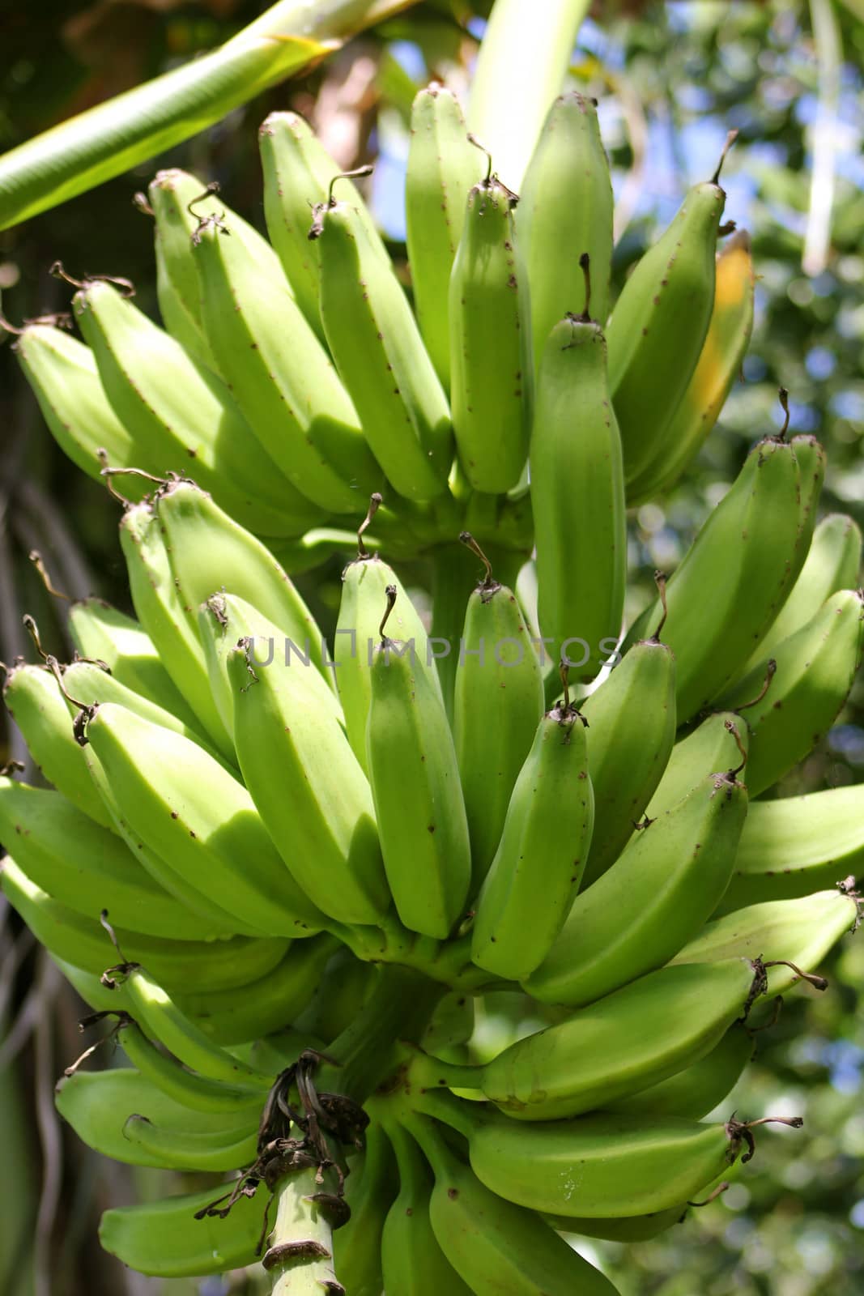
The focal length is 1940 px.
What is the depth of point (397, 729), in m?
0.65
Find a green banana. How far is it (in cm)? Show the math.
Position in the image: (578, 496)
Edges: (582, 262), (585, 678)
Size in pixels = √((585 − 582)² + (678 − 262)²) = 416 px
Real size ≈ 15.7 cm
Depth = focal length × real size / size in pixels = 1940 × 15.7 / 416 = 73.2 cm
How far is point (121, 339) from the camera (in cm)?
80.2
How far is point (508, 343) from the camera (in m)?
0.74
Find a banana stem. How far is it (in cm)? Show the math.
Position in the image: (378, 1033)
Edges: (333, 1092), (423, 974)
Size in pixels = √((423 − 333)² + (1092 − 974)²) = 148 px
Real size ≈ 5.4 cm
Depth = focal length × real size / size in pixels = 1940 × 5.4 / 148 = 70.8 cm
